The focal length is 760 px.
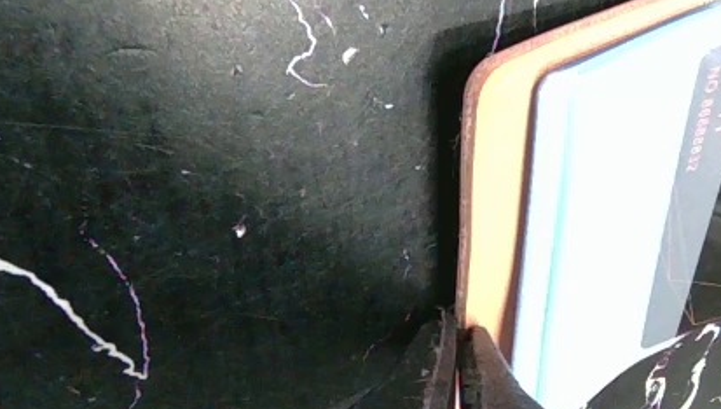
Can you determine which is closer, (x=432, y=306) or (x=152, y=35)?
(x=152, y=35)

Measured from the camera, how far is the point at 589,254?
0.489ft

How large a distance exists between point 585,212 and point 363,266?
46mm

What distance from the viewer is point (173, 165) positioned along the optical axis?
4.00 inches

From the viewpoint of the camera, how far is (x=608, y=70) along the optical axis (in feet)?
0.413

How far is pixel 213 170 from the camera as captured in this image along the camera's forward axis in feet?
0.344

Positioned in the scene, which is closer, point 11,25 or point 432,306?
point 11,25

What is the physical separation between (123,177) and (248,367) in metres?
0.042

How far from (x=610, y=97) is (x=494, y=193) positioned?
0.027 m

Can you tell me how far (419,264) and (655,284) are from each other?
0.233ft

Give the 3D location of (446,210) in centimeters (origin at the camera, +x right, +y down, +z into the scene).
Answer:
(1.5, 0.1, 13.2)

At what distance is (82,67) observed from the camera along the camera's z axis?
90 millimetres

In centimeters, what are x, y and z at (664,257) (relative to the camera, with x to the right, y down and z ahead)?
(7.1, 1.2, 16.8)

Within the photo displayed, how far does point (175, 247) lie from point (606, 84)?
75 mm

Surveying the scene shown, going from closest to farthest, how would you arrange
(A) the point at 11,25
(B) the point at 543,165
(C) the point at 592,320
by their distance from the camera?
(A) the point at 11,25 < (B) the point at 543,165 < (C) the point at 592,320

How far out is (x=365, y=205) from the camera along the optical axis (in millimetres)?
122

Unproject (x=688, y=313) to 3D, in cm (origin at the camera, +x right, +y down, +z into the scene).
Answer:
(8.9, 2.9, 19.3)

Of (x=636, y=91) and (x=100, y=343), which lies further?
(x=636, y=91)

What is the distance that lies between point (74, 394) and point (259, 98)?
49mm

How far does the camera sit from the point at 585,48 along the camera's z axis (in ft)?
0.407

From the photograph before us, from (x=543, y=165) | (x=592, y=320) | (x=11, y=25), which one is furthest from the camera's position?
(x=592, y=320)

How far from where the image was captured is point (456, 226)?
0.136 m

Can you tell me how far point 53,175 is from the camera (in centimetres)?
9.5
